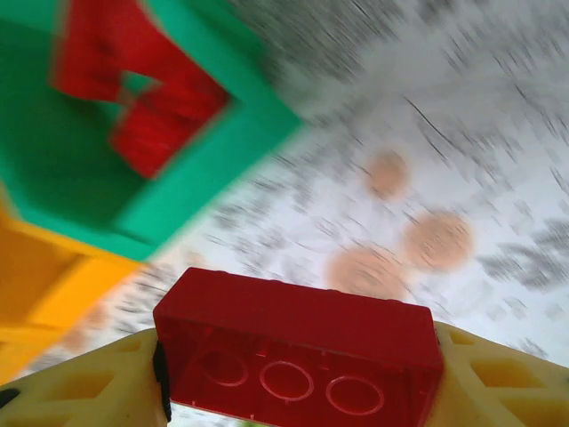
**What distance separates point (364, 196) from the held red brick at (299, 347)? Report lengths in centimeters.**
10.8 centimetres

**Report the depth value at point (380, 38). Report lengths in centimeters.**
15.5 centimetres

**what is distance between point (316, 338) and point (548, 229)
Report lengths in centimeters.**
12.2 centimetres

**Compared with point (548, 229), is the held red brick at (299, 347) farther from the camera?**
No

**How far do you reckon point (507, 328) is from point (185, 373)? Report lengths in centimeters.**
14.2 centimetres

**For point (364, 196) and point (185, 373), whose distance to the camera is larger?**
Point (364, 196)

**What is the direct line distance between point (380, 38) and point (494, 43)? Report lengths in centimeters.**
4.6 centimetres

